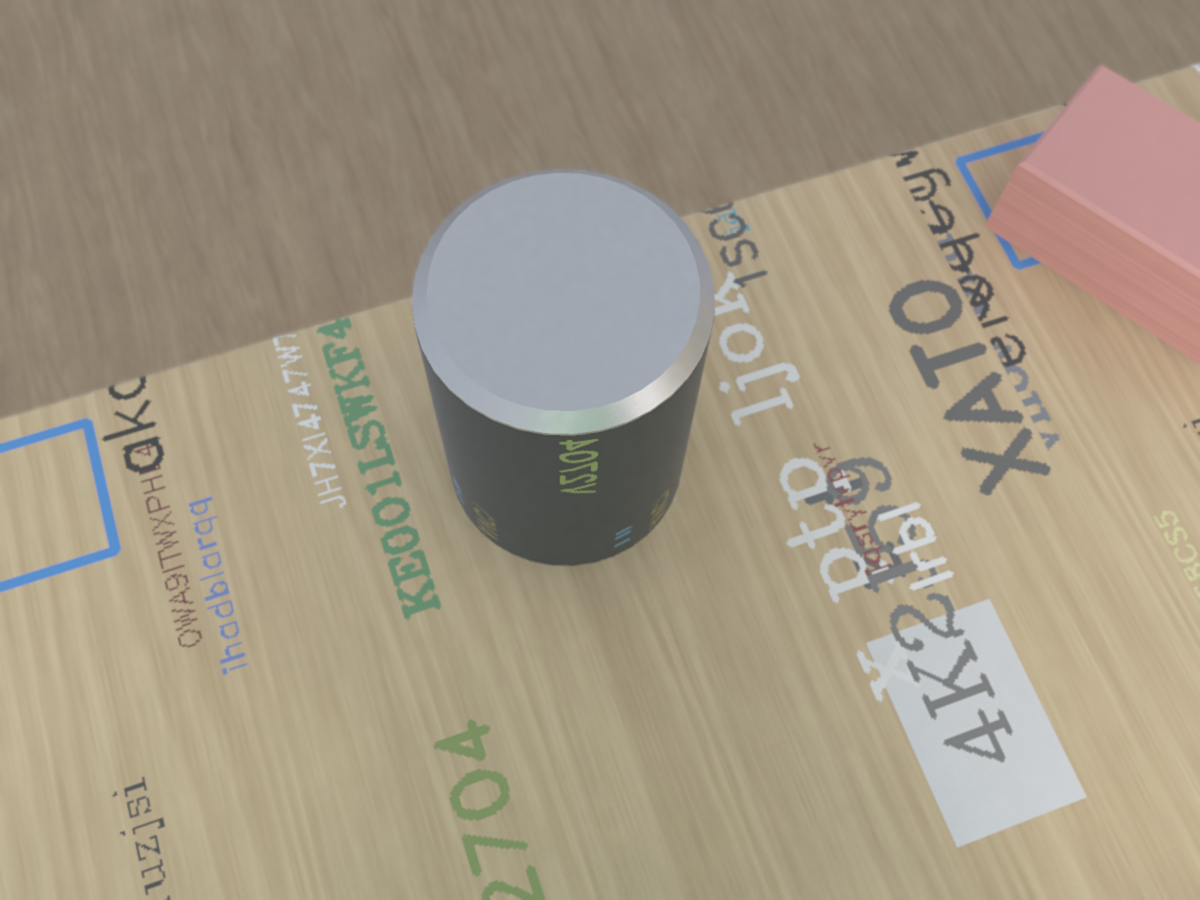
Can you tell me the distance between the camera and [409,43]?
1.497 metres

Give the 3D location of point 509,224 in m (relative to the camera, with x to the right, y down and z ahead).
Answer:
(-0.022, -0.056, 0.311)

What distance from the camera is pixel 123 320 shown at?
1.346 meters

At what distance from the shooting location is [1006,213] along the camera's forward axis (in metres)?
0.430

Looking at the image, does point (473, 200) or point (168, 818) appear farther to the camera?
point (168, 818)

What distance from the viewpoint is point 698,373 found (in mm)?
311

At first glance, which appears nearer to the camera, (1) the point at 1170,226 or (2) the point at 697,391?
(2) the point at 697,391

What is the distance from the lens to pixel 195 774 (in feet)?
1.200

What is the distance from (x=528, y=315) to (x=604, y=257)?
0.024 metres

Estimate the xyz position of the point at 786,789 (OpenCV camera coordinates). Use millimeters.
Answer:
(54, 99, 368)

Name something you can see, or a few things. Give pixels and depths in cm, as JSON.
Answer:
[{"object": "can", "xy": [564, 359], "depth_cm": 29.7}]

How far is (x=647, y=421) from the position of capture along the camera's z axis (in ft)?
0.992

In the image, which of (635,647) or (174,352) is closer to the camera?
(635,647)

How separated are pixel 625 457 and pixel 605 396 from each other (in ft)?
0.089

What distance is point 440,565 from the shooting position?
1.285 ft

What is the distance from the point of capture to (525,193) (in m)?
0.315

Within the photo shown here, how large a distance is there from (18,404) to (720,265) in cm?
108.2

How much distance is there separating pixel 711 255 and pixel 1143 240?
13.8 cm
